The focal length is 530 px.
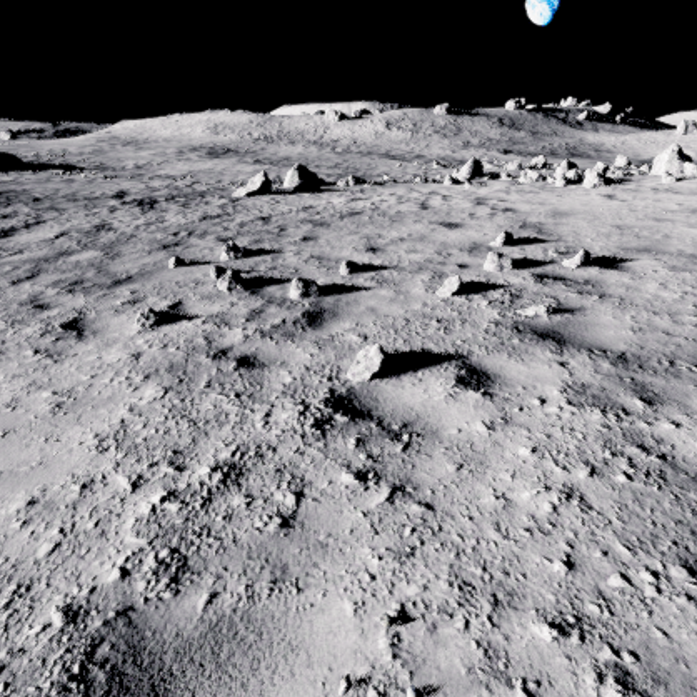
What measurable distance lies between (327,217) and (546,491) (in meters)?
13.3

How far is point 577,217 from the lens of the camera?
11124 mm

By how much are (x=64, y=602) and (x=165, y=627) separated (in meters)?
0.52

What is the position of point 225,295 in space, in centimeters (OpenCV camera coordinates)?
(-160, -73, 723)

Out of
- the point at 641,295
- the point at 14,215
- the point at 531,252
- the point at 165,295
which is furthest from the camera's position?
the point at 14,215

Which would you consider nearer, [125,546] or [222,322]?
[125,546]

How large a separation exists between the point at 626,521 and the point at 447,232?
887 centimetres

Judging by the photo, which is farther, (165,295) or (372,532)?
(165,295)

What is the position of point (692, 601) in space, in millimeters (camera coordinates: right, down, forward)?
(1375, 996, 2113)

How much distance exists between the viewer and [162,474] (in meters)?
3.35

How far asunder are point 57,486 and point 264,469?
1.19m

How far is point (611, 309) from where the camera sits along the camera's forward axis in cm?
538

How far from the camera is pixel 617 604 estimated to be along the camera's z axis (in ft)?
7.02

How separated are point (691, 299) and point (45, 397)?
20.4 feet

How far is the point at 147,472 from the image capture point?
338 cm

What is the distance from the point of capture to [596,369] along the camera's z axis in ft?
13.5

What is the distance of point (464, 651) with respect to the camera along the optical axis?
2.05 m

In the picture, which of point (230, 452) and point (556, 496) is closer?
point (556, 496)

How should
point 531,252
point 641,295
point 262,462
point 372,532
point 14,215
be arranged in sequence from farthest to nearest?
1. point 14,215
2. point 531,252
3. point 641,295
4. point 262,462
5. point 372,532

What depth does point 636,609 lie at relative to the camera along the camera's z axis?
6.92 ft

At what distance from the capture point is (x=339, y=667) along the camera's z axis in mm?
2053

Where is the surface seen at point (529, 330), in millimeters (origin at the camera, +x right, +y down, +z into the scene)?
(1756, -184, 5016)

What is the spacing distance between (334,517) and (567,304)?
401 cm
